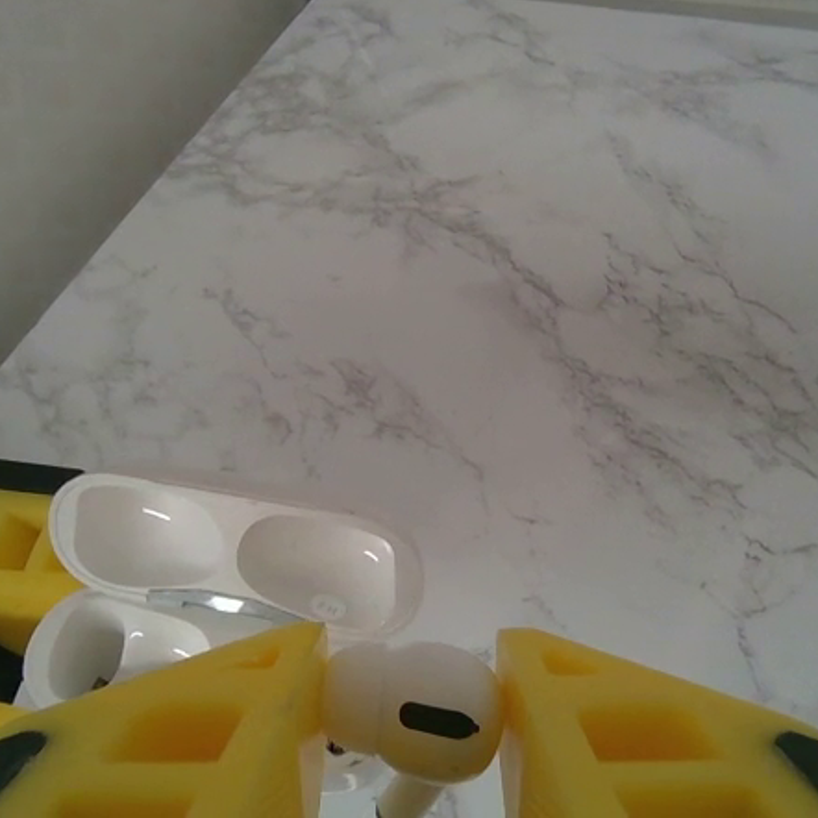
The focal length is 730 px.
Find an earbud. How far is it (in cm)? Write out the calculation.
Location: (415, 706)
Edges: (326, 731), (500, 731)
Size in pixels = 500 - 326 = 174 px
Real size: about 2.0 cm
Distance from the camera = focal length * real size / size in pixels = 730 * 2.0 / 174 = 8.4 cm
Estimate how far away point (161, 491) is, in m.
0.111
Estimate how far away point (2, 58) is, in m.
0.566
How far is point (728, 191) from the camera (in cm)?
42.0
